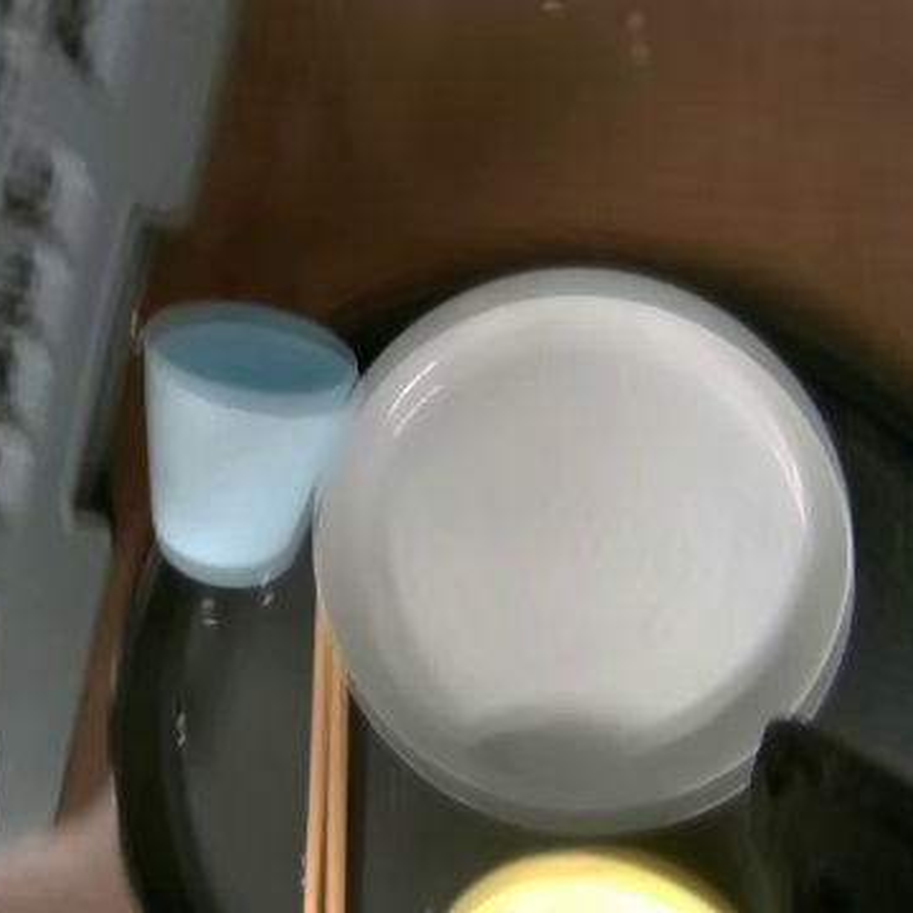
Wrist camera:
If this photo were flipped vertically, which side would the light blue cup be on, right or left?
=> left
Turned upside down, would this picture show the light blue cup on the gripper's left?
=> no
